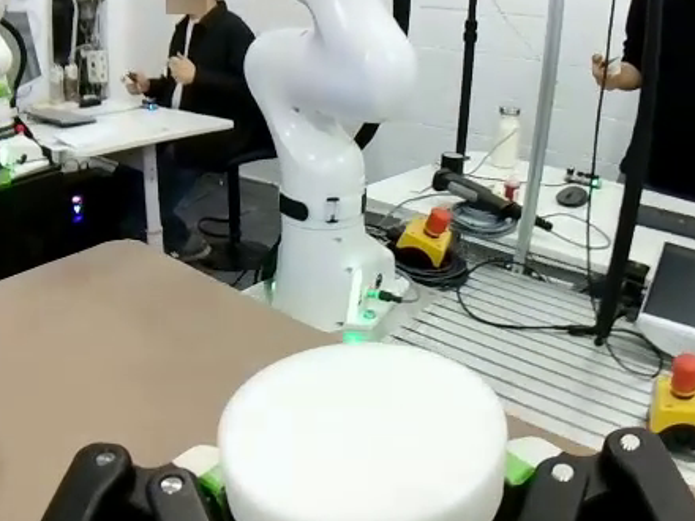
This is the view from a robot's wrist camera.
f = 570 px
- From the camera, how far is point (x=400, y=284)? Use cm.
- approx. 85.8 centimetres
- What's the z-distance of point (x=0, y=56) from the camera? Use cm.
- approx. 130.2 centimetres
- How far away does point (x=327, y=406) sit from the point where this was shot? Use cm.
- approx. 11.5 centimetres
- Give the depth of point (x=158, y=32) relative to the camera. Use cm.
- approx. 386.3 centimetres
